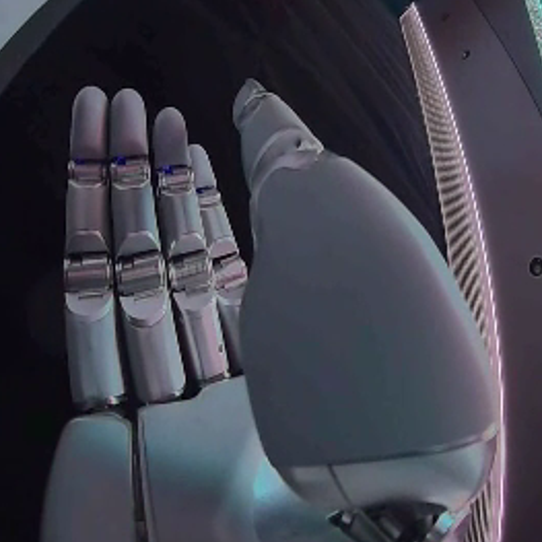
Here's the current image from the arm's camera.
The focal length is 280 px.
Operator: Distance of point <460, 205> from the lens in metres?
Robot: approx. 1.36m
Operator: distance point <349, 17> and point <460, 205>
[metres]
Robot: approx. 1.20m
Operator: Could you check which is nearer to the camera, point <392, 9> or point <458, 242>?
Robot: point <458, 242>
